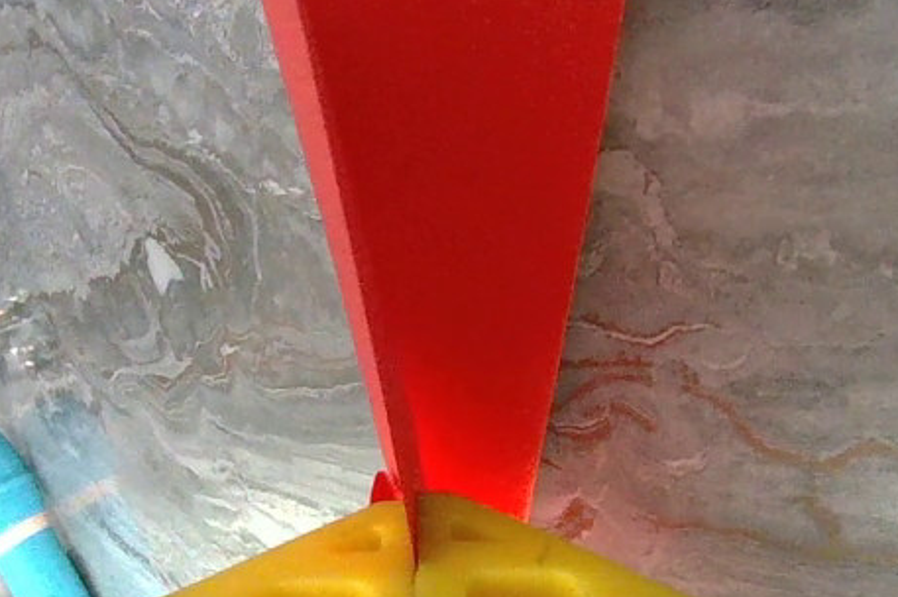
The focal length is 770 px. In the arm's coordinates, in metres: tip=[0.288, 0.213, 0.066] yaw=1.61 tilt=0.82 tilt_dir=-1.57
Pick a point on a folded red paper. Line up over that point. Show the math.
Folded red paper: pixel (462, 167)
Spot straight below the gripper: (639, 376)
Offset right in the image ~ -0.026 m
Offset up in the image ~ 0.033 m
Image right, in the arm's axes = (cos(yaw), sin(yaw)) = (cos(1.61), sin(1.61)) = (-0.039, 0.999)
Image up, in the arm's axes = (-sin(yaw), cos(yaw)) = (-0.999, -0.039)
Move = offset right * image right + offset up * image up = -0.026 * (-0.039, 0.999) + 0.033 * (-0.999, -0.039) = (-0.032, -0.027) m
Target = tip + move = (0.288, 0.213) + (-0.032, -0.027) = (0.256, 0.186) m
Distance to move = sqrt((-0.032)**2 + (-0.027)**2) = 0.042 m
Already lined up (within 0.02 m)? 0.042 >= 0.02, so no
